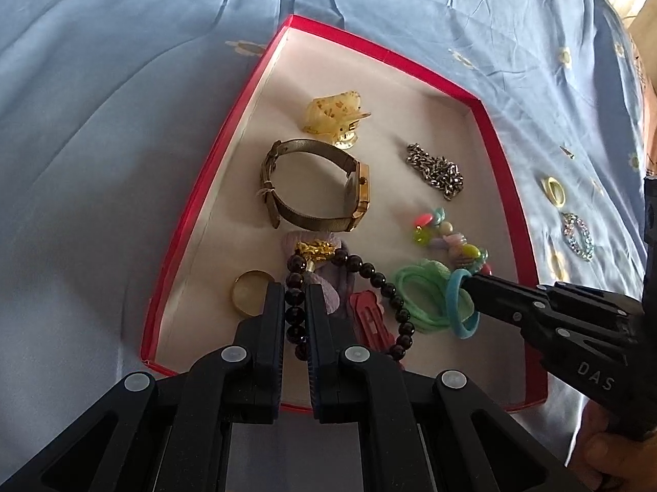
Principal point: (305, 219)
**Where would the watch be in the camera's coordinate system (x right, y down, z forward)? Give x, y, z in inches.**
[1.3, -0.5, 6.4]

